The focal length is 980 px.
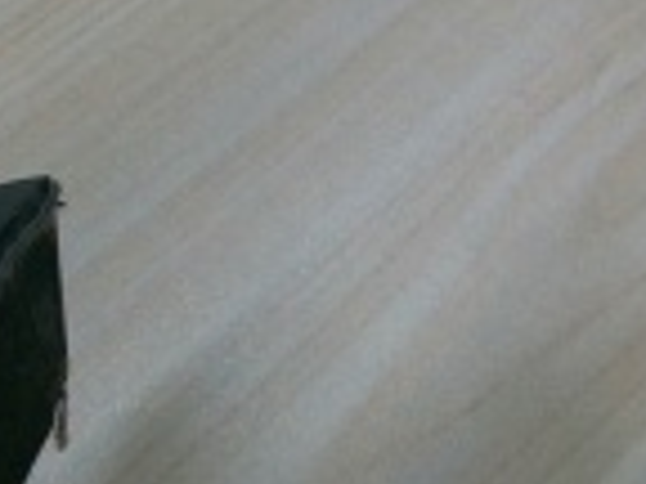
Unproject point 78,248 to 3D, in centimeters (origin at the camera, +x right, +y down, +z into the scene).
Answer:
(-3.4, 0.1, 13.5)

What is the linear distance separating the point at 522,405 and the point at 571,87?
0.167ft

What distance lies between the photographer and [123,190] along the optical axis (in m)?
0.14

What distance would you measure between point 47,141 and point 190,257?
0.03 meters

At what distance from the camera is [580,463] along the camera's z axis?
122 mm

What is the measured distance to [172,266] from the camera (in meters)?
0.13

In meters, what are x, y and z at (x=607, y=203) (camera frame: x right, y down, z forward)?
(0.040, -0.006, 0.138)

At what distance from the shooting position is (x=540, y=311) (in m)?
0.13

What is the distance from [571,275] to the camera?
13.3 cm

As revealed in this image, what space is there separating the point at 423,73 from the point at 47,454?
76mm

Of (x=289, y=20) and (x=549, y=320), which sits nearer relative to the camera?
(x=549, y=320)

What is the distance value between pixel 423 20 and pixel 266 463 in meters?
0.07

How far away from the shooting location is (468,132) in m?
0.14

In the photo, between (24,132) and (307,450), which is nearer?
(307,450)

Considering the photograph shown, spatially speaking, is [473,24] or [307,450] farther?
[473,24]

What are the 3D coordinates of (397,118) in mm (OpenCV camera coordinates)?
(11, -18, 144)

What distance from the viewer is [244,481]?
12.1 centimetres

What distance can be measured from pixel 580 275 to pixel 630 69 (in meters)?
0.04

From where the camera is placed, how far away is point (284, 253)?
13.5 cm

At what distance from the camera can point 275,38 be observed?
0.496 ft

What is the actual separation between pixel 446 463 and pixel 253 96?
0.198ft
